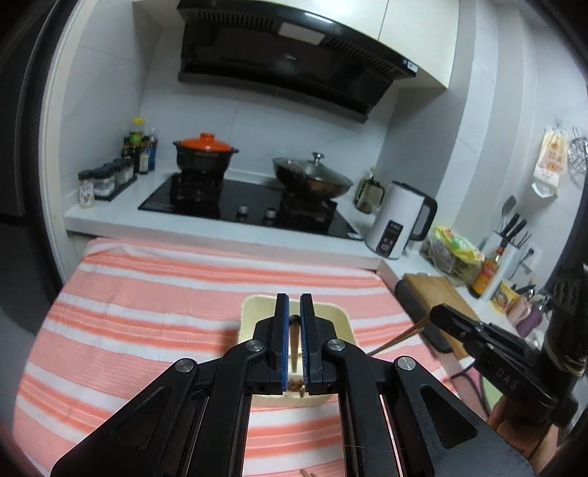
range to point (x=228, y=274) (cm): 52
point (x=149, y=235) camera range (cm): 50
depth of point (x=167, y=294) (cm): 41
